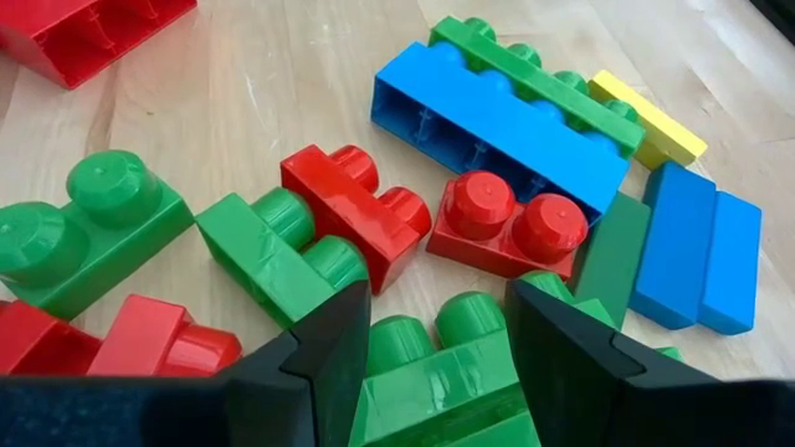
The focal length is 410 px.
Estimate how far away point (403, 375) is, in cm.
13.5
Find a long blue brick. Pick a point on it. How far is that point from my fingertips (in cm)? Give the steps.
Where the fingertips would meet: pixel (440, 295), depth ≈ 10.9 cm
Long blue brick: pixel (451, 109), depth ≈ 19.5 cm
Forward = object depth - fingertip depth = 19.5 - 10.9 = 8.6 cm
Right of the fingertips ≈ 1.4 cm
Down from the fingertips ≈ -7.5 cm
Total distance = sqrt(forward^2 + right^2 + down^2) = sqrt(8.6^2 + 1.4^2 + (-7.5)^2) = 11.5 cm
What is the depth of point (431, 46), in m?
0.222
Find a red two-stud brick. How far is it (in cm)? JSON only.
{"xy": [381, 222], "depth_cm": 15.9}
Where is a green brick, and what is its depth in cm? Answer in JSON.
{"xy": [76, 247], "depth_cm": 14.6}
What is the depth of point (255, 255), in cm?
14.9
